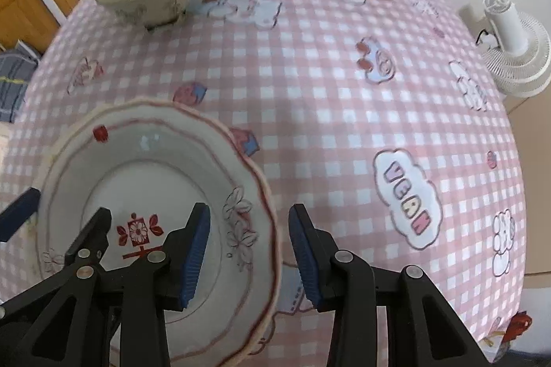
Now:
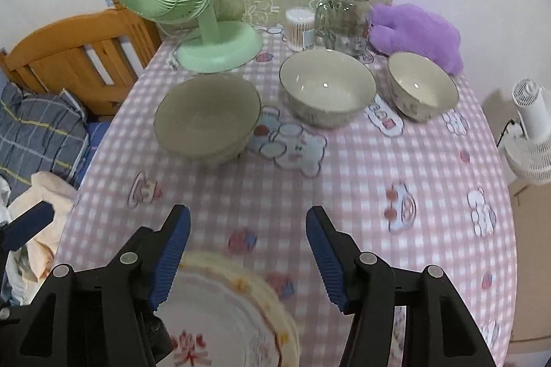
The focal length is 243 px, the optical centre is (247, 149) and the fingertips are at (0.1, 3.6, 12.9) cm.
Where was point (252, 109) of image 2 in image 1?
out of view
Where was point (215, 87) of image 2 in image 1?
out of view
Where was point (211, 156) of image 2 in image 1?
[150, 0]
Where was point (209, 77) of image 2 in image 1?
out of view
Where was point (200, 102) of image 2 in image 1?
out of view
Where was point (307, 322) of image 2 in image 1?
[284, 190]
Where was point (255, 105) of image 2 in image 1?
out of view
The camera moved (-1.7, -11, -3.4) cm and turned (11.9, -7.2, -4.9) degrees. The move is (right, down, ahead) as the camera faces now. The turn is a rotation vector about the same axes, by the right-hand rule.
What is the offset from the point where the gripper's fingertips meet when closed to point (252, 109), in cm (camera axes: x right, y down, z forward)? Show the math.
In image 1: out of view, so can't triangulate
Depth by eye ~ 28.0 cm
Right of the camera = (x - centre x) * depth / focal length = (252 - 247) * 28.0 / 243 = 0.6 cm
Down from the camera = (y - centre y) * depth / focal length = (109 - 149) * 28.0 / 243 = -4.6 cm
Offset = (right, down, depth) - fingertips = (0.6, -4.6, 28.0) - (0.1, 3.6, 12.9) = (0.5, -8.2, 15.1) cm
If I closed now, would that point be between the fingertips? no
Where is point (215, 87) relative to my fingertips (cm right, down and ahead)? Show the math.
In image 1: out of view, so can't triangulate
Depth by eye ~ 30.9 cm
Right of the camera ~ -4.2 cm
Down from the camera ~ -8.2 cm
Offset = (right, down, depth) - fingertips = (-4.2, -8.2, 30.9) - (0.1, 3.6, 12.9) = (-4.3, -11.8, 18.0) cm
If I closed now, would that point be between the fingertips? no
